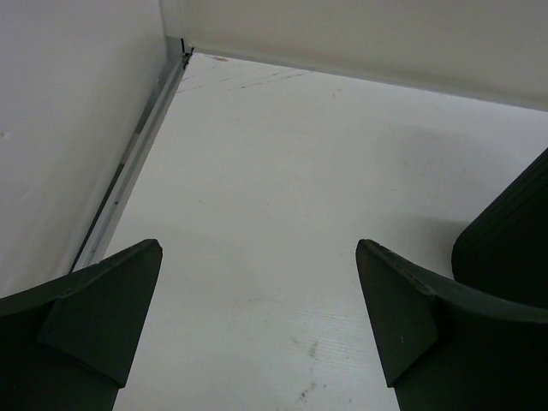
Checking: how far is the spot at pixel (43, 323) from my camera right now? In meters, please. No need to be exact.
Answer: 0.07 meters
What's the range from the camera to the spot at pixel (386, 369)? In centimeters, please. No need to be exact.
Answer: 11 centimeters
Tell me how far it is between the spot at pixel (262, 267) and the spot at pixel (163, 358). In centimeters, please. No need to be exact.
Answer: 16 centimeters
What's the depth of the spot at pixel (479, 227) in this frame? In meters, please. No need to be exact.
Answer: 0.44 meters
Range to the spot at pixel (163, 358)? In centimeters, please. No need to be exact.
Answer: 38 centimeters
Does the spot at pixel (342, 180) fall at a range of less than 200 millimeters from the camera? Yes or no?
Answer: no
